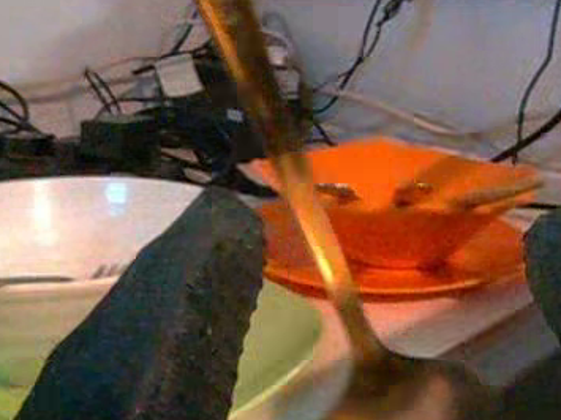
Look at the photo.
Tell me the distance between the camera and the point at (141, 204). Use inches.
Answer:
13.8 in.
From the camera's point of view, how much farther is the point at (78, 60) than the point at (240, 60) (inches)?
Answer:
28.2 in.
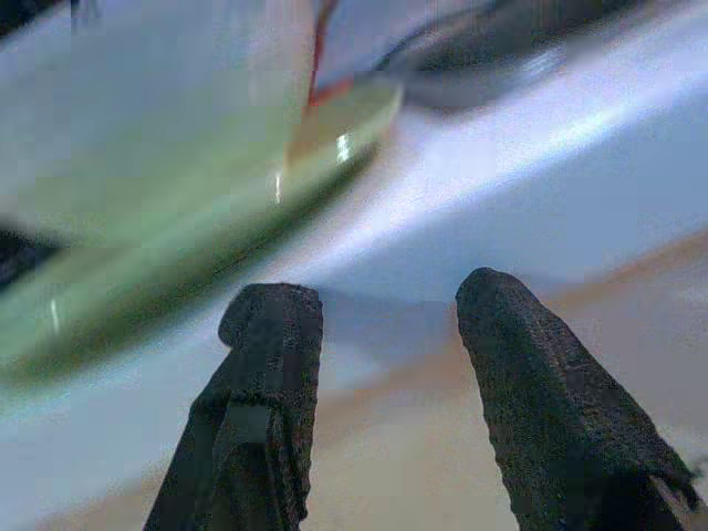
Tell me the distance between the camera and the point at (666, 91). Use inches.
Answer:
3.6 in.
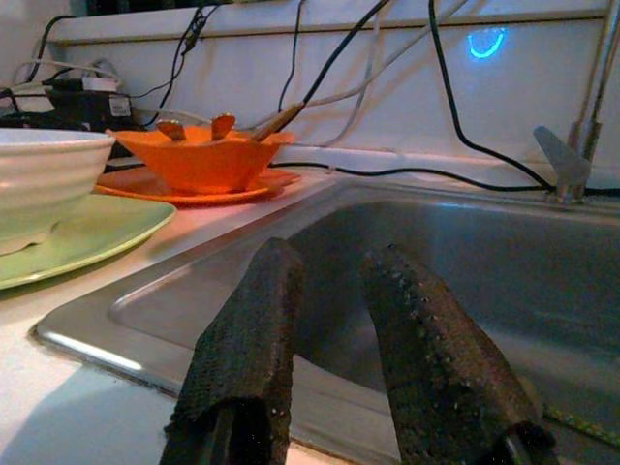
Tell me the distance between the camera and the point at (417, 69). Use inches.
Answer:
19.3 in.
